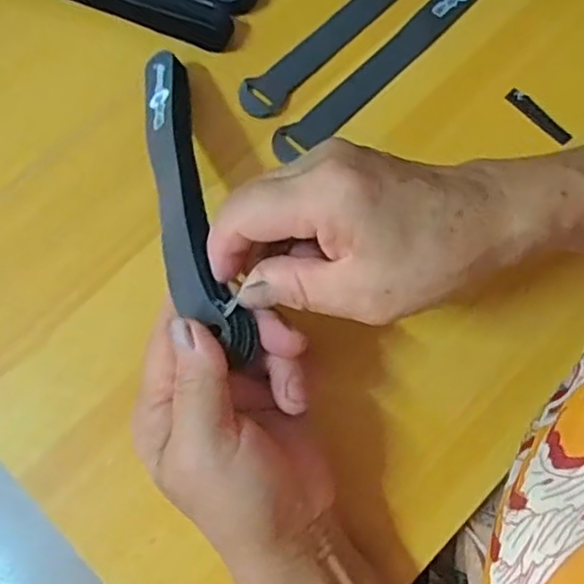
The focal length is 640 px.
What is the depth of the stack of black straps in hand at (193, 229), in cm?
31.0
